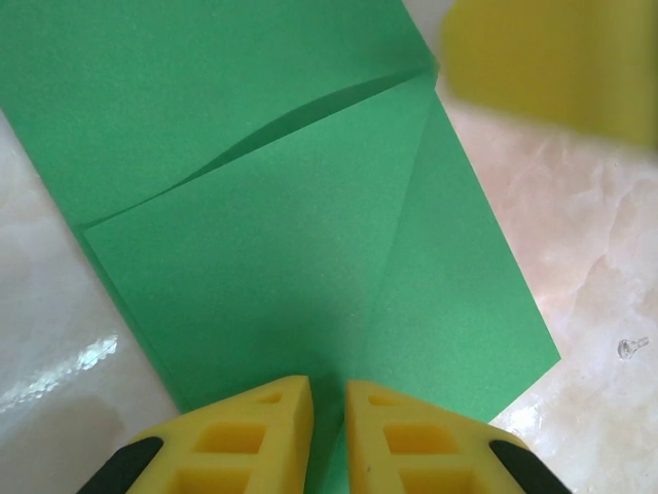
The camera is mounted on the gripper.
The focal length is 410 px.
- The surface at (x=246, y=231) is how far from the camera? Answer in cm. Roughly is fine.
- 9 centimeters
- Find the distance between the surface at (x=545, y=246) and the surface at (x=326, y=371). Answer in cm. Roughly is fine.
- 8 centimeters
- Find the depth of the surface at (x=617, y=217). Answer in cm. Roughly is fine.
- 13 centimeters
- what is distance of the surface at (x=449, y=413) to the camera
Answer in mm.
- 73 millimeters
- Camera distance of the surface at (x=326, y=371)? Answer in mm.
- 96 millimeters
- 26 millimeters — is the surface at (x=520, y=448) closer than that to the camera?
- No
